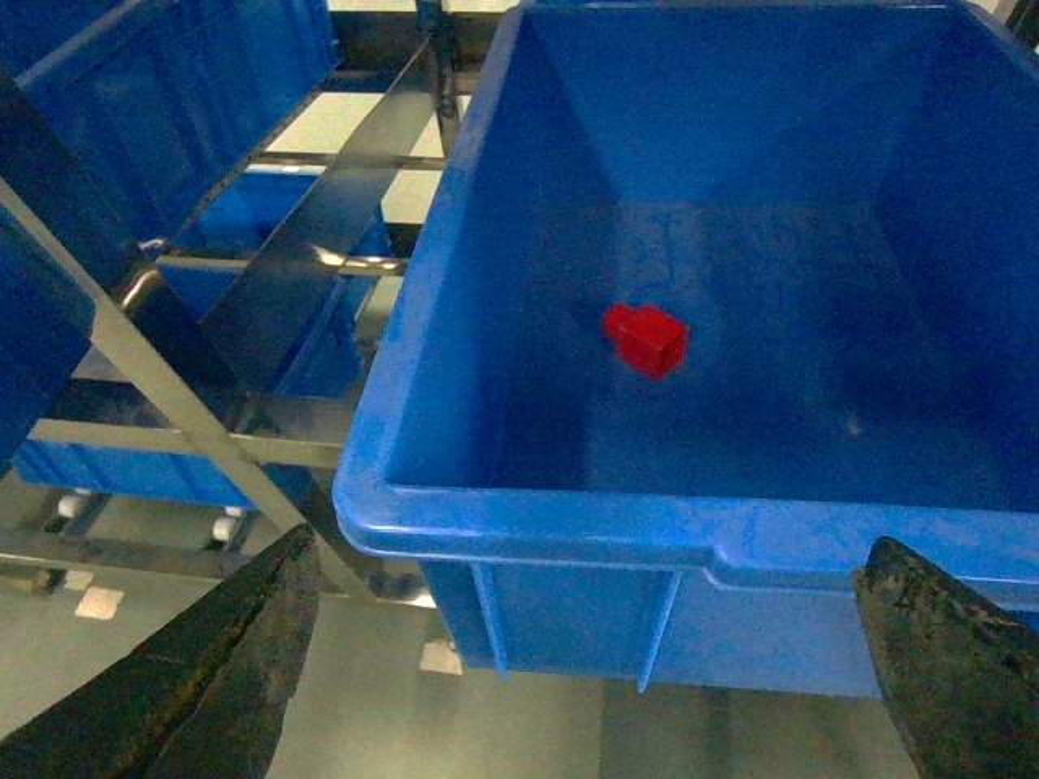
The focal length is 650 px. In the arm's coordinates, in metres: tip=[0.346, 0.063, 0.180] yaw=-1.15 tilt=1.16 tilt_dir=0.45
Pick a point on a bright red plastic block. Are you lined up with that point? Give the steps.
Bright red plastic block: at (651, 340)
Where the gripper would land, going straight down: (585, 767)
Error right in the picture ≈ 0.053 m
Error up in the picture ≈ 0.260 m
Picture right, in the arm's axes = (cos(yaw), sin(yaw)) = (cos(-1.15), sin(-1.15)) = (0.408, -0.913)
Picture up, in the arm's axes = (-sin(yaw), cos(yaw)) = (0.913, 0.408)
Move = error right · picture right + error up · picture up = 0.053 · (0.408, -0.913) + 0.260 · (0.913, 0.408) = (0.259, 0.058) m
Target = tip + move = (0.346, 0.063) + (0.259, 0.058) = (0.605, 0.121) m
Distance to move = √(0.259² + 0.058²) = 0.265 m
Lined up (within 0.02 m)? 0.265 ≥ 0.02, so no
